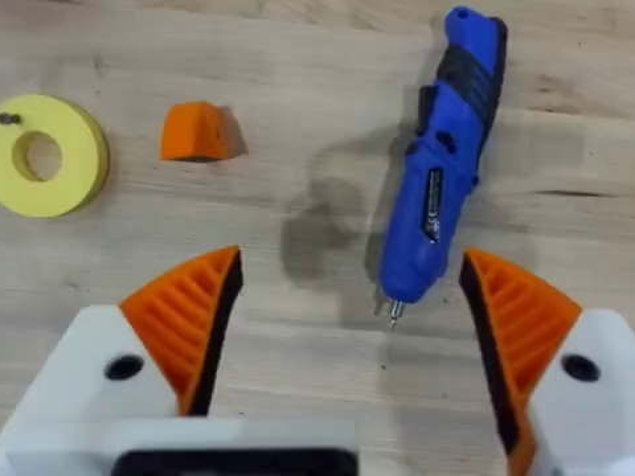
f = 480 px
Report the depth value at the spot at pixel [330, 352]. Answer in metres. Leave out the unit. 0.383
how far away is the spot at pixel [375, 294] from the camera in this shot
Answer in metres. Leave out the unit. 0.375
The spot at pixel [502, 115] and the spot at pixel [41, 48]: distance in metres? Leave out the unit. 0.343
For this image, determine the depth of the spot at pixel [143, 126]. Answer in metres. Leave out the unit. 0.366
